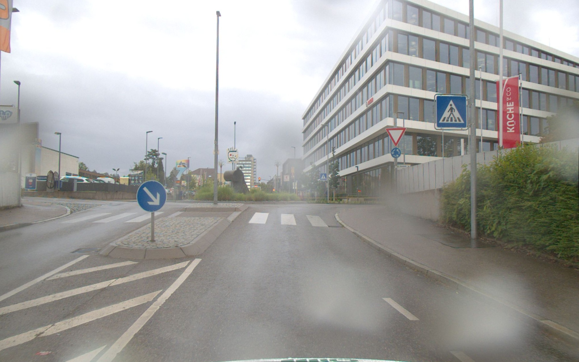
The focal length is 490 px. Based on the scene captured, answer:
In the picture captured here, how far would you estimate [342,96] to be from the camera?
1206 centimetres

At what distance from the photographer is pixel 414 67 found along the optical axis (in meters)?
11.9

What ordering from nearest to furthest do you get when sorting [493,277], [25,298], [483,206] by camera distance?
[25,298] → [493,277] → [483,206]

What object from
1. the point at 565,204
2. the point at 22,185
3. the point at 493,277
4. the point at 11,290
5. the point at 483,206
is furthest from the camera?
the point at 22,185

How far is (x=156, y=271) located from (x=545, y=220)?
6.80m

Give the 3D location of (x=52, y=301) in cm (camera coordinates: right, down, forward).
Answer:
(-289, 140, 581)

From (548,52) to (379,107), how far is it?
12.7 ft

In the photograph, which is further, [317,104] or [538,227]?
[317,104]

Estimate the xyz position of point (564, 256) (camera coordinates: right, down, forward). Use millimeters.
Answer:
(4622, 1274, 8329)

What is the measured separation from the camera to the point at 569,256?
26.9 ft

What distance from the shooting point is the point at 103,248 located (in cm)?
931

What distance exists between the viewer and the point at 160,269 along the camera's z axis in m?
7.83

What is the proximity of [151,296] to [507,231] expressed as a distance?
767cm

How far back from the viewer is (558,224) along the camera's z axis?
28.0 feet

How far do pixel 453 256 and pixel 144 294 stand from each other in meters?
5.74

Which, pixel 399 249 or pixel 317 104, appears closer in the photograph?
pixel 399 249

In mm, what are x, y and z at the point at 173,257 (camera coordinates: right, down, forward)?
(-2315, 1445, 9324)

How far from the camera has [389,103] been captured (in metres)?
12.0

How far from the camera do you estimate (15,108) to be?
38.5 meters

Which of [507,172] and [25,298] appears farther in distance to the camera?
[507,172]

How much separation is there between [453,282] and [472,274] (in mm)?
521

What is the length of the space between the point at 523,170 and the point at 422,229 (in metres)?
4.52

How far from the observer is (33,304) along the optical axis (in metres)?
5.68
